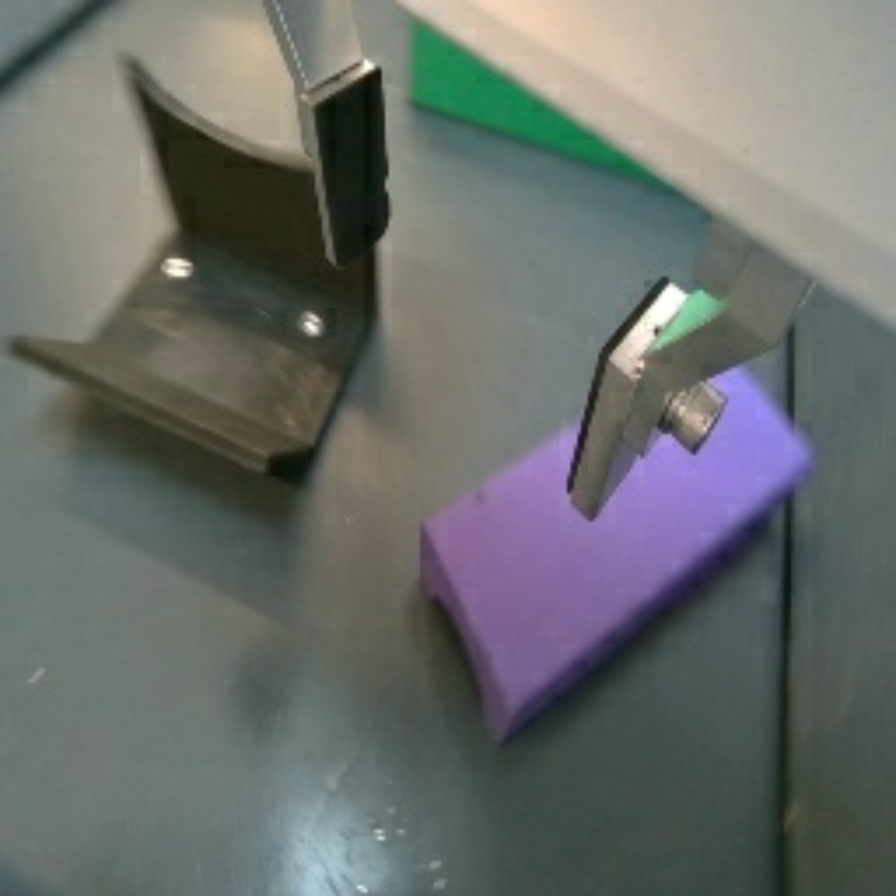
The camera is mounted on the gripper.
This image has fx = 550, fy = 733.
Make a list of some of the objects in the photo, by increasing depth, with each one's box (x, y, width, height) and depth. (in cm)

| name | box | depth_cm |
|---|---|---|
| purple block | [420, 371, 392, 367] | 18.6 |
| black metal bracket | [14, 63, 364, 409] | 26.4 |
| green block | [413, 21, 245, 161] | 34.9 |

